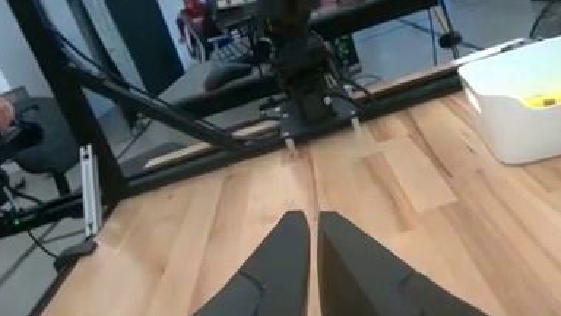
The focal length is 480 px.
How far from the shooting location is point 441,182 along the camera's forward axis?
502 mm

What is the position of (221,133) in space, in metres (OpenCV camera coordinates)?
(-0.097, -0.039, 0.768)

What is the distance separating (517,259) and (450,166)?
0.18 meters

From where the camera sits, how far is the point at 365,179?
1.850 ft

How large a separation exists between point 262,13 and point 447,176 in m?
0.28

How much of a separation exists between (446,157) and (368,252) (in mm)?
495

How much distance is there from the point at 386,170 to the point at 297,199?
112 mm

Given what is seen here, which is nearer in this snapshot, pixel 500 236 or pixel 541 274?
pixel 541 274

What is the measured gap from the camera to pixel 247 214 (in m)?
0.59

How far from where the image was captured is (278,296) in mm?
66

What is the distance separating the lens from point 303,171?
652 millimetres

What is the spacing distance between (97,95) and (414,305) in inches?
31.19

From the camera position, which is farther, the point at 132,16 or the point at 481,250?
the point at 132,16

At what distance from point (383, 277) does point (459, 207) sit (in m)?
0.41

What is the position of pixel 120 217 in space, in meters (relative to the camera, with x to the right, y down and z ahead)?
(-0.248, 0.091, 0.727)

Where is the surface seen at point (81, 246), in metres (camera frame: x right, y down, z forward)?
(-0.277, 0.122, 0.649)

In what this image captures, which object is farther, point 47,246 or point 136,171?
point 136,171

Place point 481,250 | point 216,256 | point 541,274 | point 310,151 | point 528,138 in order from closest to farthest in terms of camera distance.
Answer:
1. point 541,274
2. point 481,250
3. point 528,138
4. point 216,256
5. point 310,151

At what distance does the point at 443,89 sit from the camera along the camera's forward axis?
0.74 metres

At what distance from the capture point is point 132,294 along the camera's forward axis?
1.637 ft

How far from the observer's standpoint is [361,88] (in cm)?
79.9

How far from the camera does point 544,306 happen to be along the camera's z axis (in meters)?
0.31

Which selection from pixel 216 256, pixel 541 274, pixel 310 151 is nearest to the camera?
pixel 541 274
